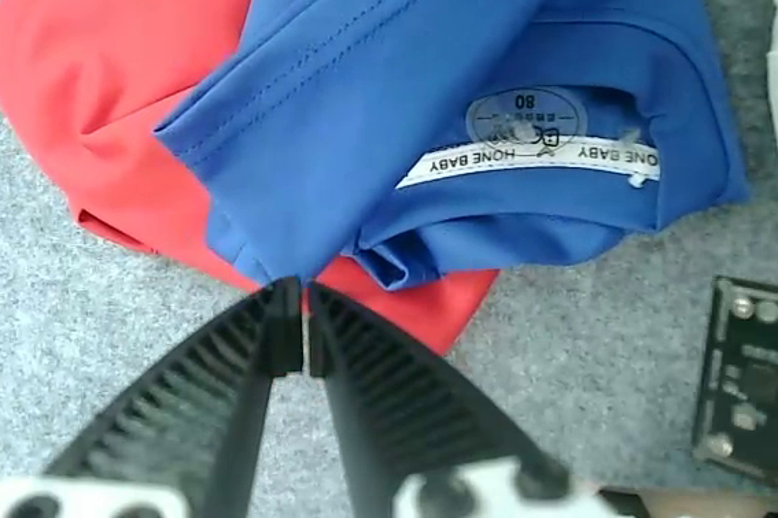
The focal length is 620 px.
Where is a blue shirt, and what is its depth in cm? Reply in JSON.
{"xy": [449, 66], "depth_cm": 17.9}
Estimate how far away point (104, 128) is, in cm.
20.4
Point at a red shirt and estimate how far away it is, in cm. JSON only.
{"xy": [107, 66], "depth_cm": 20.8}
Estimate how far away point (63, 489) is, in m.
0.07
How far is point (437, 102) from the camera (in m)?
0.18
